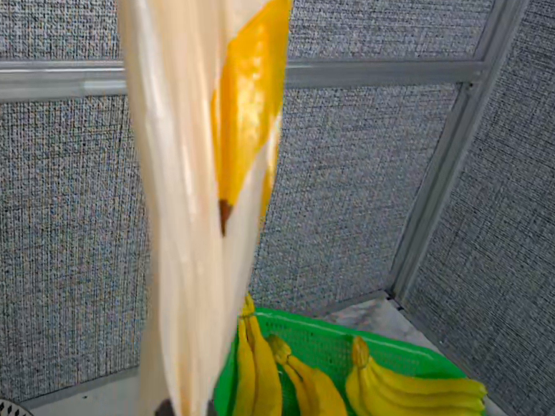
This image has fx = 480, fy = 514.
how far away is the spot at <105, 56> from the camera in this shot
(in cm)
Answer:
50.4 centimetres from the camera.
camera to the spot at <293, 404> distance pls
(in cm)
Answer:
Looks like 78.0 centimetres.
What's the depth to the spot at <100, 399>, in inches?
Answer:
Estimated at 27.6 inches.
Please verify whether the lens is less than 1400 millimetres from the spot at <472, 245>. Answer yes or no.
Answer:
yes
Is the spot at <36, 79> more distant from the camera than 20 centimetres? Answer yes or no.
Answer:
yes
